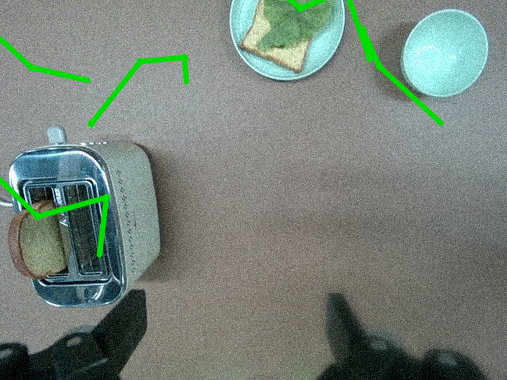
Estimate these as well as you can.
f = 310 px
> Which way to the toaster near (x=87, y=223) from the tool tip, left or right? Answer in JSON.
{"answer": "left"}
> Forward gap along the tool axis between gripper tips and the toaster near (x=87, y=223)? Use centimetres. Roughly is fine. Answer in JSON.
{"answer_cm": 31}
